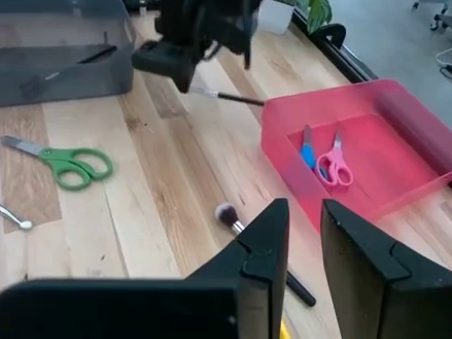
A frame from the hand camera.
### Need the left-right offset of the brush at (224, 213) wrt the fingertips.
64 mm left

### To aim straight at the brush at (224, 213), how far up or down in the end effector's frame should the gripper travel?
131 mm down

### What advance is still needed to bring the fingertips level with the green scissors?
About 248 mm

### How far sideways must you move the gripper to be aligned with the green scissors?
249 mm left

